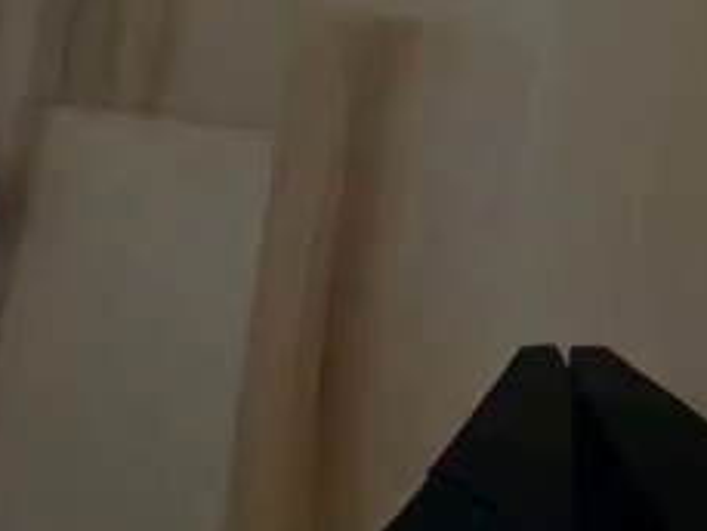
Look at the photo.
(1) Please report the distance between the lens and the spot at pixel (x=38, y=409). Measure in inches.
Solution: 7.3
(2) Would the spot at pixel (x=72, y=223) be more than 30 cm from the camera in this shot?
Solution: nope
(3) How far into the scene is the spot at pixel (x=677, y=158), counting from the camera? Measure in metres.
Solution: 0.190
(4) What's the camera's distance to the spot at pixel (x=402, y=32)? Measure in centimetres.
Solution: 19.2
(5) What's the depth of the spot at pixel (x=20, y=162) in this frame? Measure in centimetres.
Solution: 18.8
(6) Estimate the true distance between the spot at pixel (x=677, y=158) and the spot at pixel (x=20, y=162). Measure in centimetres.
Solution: 12.3
